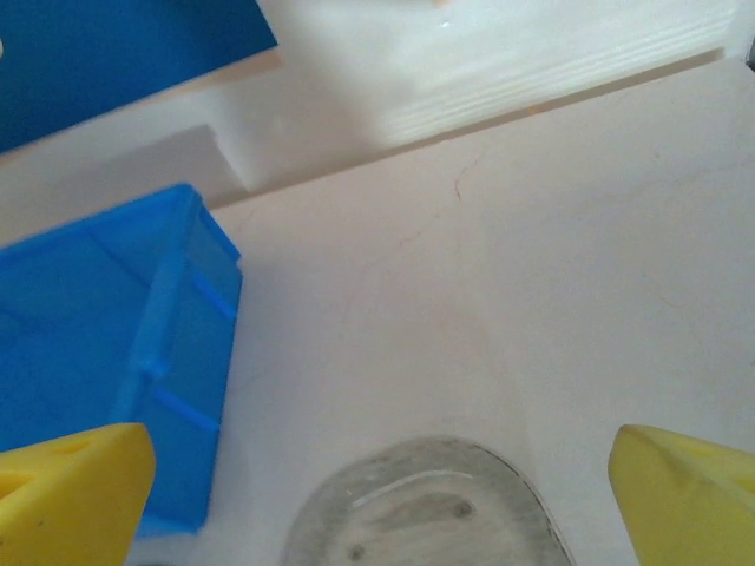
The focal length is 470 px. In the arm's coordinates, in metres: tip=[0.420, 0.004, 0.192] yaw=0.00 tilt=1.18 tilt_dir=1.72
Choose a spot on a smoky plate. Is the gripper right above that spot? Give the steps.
Smoky plate: pixel (425, 507)
Going straight down, the gripper lands: below the image
Gap right in the image ≈ -0.034 m
Gap up in the image ≈ 0.031 m
Image right, in the arm's axes = (cos(yaw), sin(yaw)) = (cos(0.00), sin(0.00)) = (1.000, 0.000)
Image up, in the arm's axes = (-sin(yaw), cos(yaw)) = (0.000, 1.000)
Move = gap right · image right + gap up · image up = -0.034 · (1.000, 0.000) + 0.031 · (0.000, 1.000) = (-0.034, 0.031) m
New position = tip + move = (0.420, 0.004) + (-0.034, 0.031) = (0.386, 0.035) m
Distance to move = √((-0.034)² + 0.031²) = 0.046 m
Lined up (within 0.02 m)? 0.046 ≥ 0.02, so no
